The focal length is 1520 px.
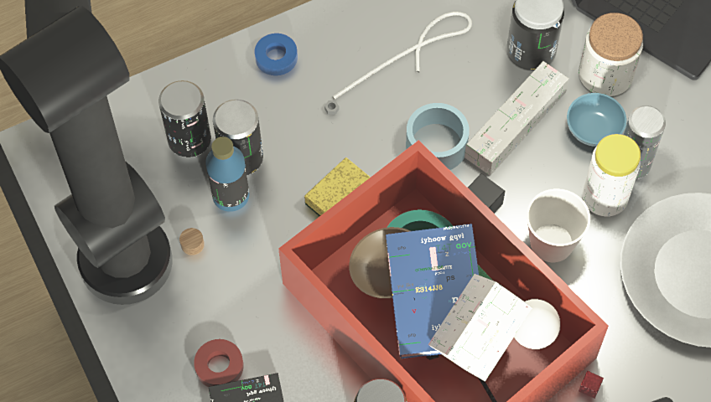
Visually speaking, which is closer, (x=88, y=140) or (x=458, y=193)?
(x=88, y=140)

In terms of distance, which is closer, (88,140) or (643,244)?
(88,140)

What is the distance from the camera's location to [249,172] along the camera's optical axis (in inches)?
89.52

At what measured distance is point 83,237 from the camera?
2012 mm

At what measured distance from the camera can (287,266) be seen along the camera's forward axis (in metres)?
2.119

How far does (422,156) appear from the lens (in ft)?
7.099

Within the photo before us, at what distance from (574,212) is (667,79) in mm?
312

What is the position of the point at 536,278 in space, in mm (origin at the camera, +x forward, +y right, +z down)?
(2107, 250, 107)

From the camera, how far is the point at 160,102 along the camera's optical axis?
220.1cm

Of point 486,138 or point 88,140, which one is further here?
point 486,138

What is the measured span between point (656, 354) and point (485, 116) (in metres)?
0.450

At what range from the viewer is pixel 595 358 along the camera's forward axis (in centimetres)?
214.3

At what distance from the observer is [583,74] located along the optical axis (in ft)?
7.630

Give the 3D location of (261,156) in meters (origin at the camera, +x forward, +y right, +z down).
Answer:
(2.269, -0.141, -0.067)

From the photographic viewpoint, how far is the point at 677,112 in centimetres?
232.7

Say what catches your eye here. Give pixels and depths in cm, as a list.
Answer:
- book [428,281]: 208.4 cm
- jar [535,32]: 226.8 cm

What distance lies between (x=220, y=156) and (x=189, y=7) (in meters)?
1.138

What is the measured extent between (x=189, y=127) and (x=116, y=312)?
28.8 cm
